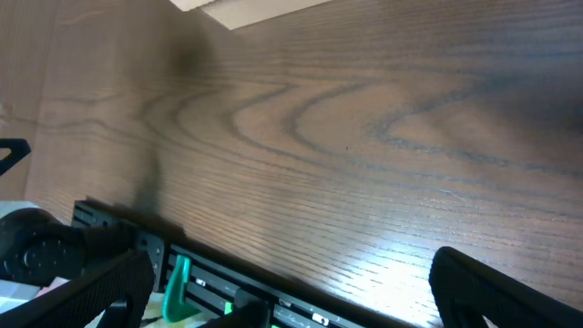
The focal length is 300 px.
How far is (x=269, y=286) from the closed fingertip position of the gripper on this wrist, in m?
0.214

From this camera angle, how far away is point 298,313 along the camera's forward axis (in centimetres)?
26.8

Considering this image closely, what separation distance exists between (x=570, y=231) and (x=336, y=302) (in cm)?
17.9

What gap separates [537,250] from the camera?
0.639 feet

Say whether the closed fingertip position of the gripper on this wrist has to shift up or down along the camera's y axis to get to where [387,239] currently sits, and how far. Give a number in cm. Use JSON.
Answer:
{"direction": "down", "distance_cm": 3.0}

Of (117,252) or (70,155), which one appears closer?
(117,252)

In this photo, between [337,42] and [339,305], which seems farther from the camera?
[337,42]

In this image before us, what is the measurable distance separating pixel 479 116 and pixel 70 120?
2.480 feet

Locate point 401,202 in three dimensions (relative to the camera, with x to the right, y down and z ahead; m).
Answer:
(0.094, 0.033, 0.246)

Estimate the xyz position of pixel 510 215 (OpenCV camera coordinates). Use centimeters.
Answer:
(15.5, 3.7, 20.5)

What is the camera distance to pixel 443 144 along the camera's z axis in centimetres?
23.3

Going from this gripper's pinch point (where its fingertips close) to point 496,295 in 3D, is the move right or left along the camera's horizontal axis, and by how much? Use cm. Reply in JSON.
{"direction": "right", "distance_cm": 4.7}

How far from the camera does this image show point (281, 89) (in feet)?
1.071

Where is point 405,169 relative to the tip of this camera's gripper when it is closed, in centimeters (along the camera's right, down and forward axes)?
(9.8, -2.9, 15.2)

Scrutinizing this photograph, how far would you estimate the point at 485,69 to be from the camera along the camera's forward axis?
22.1 cm

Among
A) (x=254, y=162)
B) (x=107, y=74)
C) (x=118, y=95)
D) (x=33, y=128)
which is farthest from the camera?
(x=33, y=128)

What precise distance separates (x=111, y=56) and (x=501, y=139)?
637mm

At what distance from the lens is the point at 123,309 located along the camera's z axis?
8.4 cm

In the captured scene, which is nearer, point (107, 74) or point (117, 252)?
point (117, 252)

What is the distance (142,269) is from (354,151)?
0.704 feet

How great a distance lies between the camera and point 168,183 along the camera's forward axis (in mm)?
424

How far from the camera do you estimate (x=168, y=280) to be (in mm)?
372

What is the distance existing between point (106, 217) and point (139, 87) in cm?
21.7

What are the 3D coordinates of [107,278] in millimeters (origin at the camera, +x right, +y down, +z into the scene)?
(-47, 30, 75)

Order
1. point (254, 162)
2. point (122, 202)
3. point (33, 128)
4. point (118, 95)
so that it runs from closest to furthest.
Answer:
point (254, 162)
point (122, 202)
point (118, 95)
point (33, 128)

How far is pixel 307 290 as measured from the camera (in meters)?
0.286

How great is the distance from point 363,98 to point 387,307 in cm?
18.2
